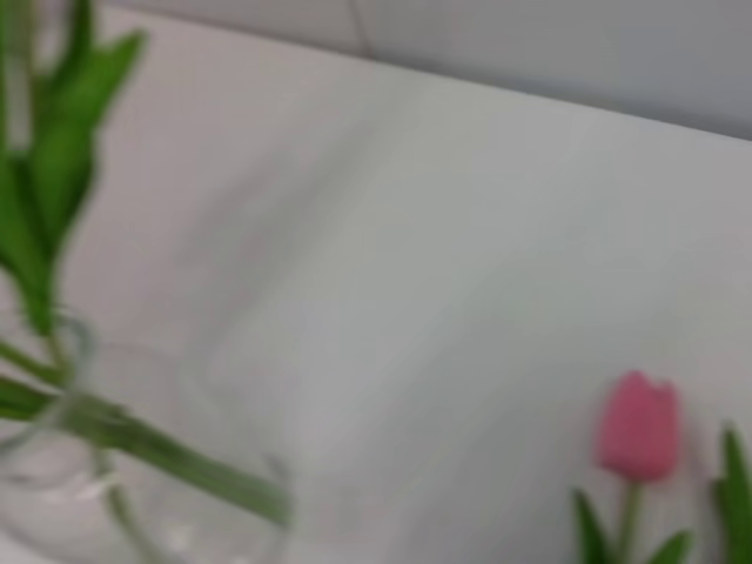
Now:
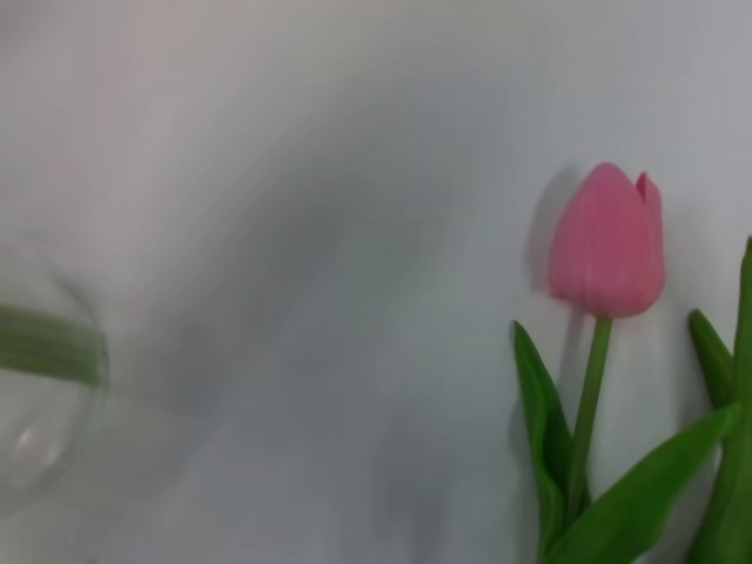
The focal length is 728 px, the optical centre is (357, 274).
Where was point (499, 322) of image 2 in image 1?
[561, 487]
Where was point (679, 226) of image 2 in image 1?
[697, 414]
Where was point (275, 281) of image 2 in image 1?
[401, 457]
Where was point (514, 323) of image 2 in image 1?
[574, 489]
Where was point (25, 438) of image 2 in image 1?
[242, 561]
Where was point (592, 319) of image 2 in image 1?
[628, 484]
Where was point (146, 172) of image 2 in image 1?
[320, 386]
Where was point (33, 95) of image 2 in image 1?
[257, 343]
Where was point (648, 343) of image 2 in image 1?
[678, 503]
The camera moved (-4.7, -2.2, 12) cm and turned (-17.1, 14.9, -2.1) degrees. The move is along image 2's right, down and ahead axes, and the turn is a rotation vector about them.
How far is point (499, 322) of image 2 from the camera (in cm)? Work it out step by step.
Same point in image 1: (561, 487)
Lens distortion: small
Corrected for the turn = (561, 487) rotated by (17.1, -14.9, 2.1) degrees = (358, 263)
Parallax in x = 358 - 499 = -141 px
Pixels from centre = 358 - 357 = 1 px
Depth = (focal length * move right - pixels from centre * move ahead) / parallax = (728 * (-4.7) - 1 * 12) / (-141) = (-3421.6 - 12) / (-141) = -3433.6 / (-141) = 24.4 cm
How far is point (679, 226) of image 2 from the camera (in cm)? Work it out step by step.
Same point in image 1: (697, 414)
Lens distortion: small
Corrected for the turn = (697, 414) rotated by (17.1, -14.9, 2.1) degrees = (482, 199)
Parallax in x = 482 - 679 = -197 px
Pixels from centre = 482 - 357 = 125 px
Depth = (focal length * move right - pixels from centre * move ahead) / parallax = (728 * (-4.7) - 125 * 12) / (-197) = (-3421.6 - 1500) / (-197) = -4921.6 / (-197) = 25.0 cm
